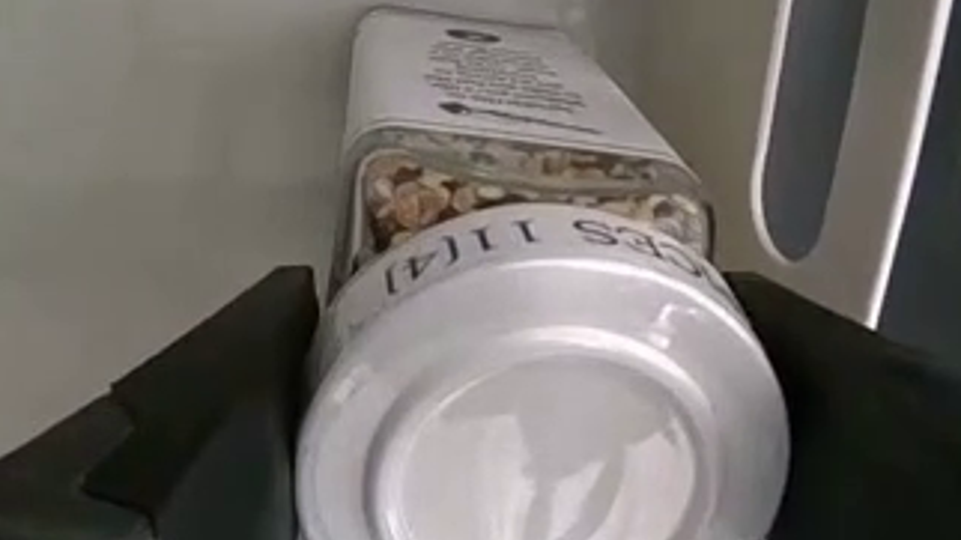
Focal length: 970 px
Input: What's the z-distance of the round white-lidded jar at 535,410 from the camera?
Output: Looks like 7.9cm.
